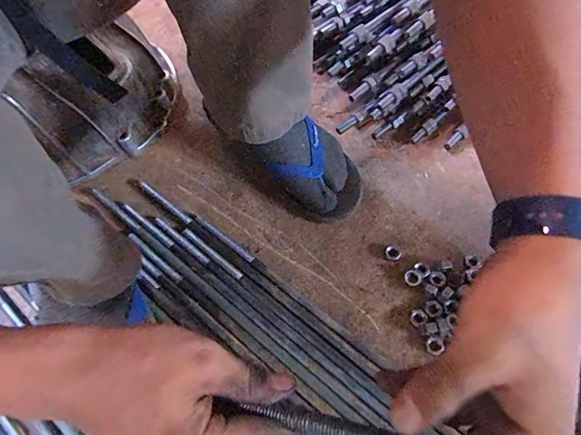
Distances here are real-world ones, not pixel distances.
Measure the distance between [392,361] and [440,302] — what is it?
3.33 inches

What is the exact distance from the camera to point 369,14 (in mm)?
555

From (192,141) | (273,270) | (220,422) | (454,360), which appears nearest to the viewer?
(454,360)

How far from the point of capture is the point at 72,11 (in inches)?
13.81

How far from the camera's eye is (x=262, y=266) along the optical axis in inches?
18.75

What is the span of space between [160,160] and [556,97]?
49.7 cm

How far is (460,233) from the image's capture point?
0.480 m

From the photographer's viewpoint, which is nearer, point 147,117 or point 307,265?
point 307,265

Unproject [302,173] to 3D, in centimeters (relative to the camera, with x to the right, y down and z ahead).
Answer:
(1.6, -5.5, 49.7)

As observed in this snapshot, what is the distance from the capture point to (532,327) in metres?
0.160

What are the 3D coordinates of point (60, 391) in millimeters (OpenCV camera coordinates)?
(-114, 87, 203)

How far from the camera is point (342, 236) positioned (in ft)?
1.617

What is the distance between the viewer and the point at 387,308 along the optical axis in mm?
446

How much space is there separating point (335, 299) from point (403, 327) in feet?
0.270

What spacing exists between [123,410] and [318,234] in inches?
13.23

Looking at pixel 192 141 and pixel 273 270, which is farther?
pixel 192 141

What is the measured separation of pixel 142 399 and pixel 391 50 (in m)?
0.496

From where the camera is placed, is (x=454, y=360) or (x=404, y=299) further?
(x=404, y=299)

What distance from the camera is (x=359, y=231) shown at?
0.493m

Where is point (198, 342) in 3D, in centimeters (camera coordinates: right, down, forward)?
(-5.0, 6.8, 21.5)

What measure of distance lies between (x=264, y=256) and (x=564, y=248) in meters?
0.354

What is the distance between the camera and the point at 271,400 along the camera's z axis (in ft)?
0.741

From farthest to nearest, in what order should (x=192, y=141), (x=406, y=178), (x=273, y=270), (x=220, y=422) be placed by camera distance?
(x=192, y=141) > (x=406, y=178) > (x=273, y=270) > (x=220, y=422)
